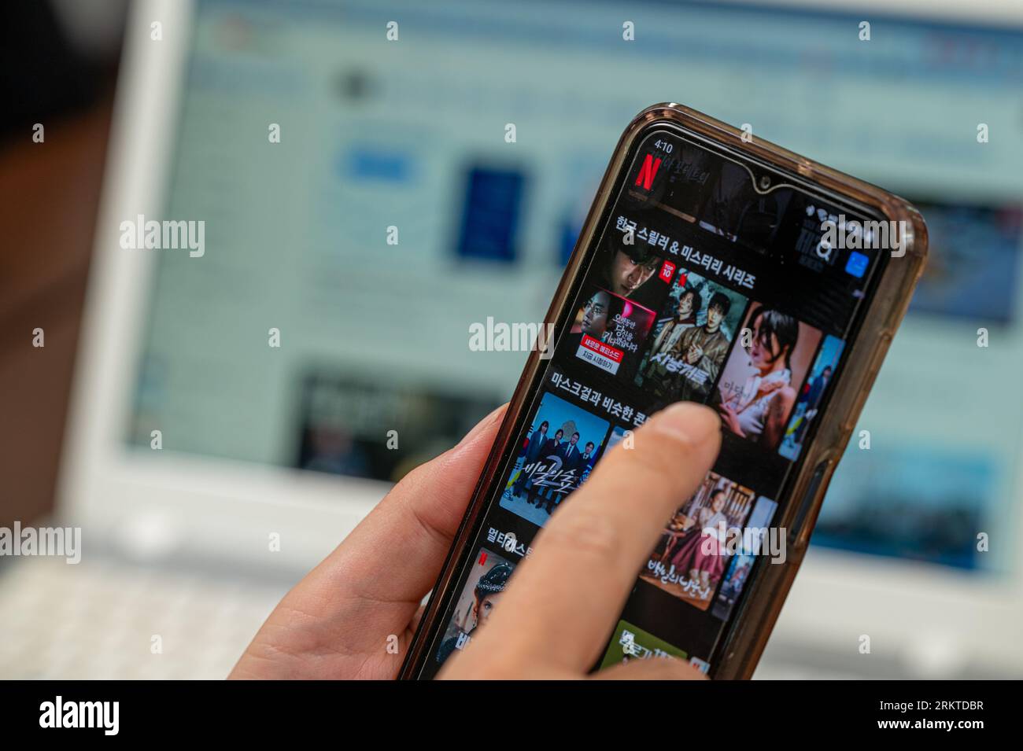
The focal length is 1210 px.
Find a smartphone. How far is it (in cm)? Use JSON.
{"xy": [708, 332], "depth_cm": 31.0}
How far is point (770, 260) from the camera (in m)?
0.308
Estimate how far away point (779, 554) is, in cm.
30.1
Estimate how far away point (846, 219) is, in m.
0.303
